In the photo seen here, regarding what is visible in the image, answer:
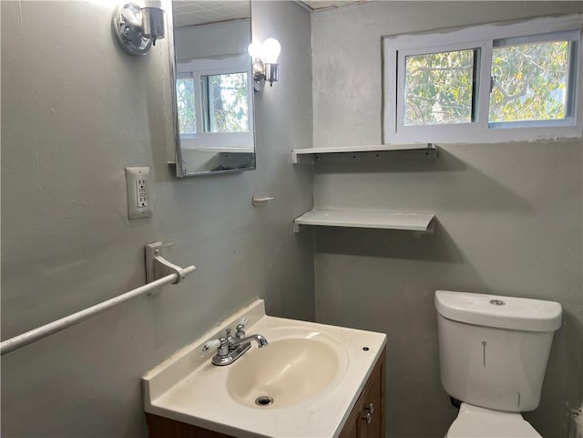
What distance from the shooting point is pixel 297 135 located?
1.83 meters

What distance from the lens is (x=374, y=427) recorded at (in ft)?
4.43

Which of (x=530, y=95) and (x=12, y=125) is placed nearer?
(x=12, y=125)

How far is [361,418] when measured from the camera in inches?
46.8

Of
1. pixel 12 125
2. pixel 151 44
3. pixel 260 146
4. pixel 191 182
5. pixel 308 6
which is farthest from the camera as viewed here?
pixel 308 6

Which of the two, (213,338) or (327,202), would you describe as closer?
(213,338)

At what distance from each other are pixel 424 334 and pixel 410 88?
114cm

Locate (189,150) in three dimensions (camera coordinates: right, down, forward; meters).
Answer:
(-0.28, -0.19, 1.11)

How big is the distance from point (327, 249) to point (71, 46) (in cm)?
148

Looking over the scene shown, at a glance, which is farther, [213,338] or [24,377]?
[213,338]

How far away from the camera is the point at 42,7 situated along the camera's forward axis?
29.7 inches

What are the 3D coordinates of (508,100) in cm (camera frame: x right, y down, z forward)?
(90, -49, 168)

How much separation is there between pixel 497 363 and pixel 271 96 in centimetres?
137

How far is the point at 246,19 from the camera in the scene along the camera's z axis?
1.35m

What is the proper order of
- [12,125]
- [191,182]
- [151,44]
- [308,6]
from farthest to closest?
[308,6] > [191,182] > [151,44] > [12,125]

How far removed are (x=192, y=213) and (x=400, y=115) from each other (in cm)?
113

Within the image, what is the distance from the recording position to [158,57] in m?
1.02

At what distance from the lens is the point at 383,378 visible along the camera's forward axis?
1419mm

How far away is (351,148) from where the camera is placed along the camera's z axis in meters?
1.74

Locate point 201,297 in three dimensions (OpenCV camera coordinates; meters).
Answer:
(-0.27, 0.24, 1.24)

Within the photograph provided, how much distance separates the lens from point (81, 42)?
829mm

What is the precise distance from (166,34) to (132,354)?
0.80m

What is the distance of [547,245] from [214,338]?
4.45 ft
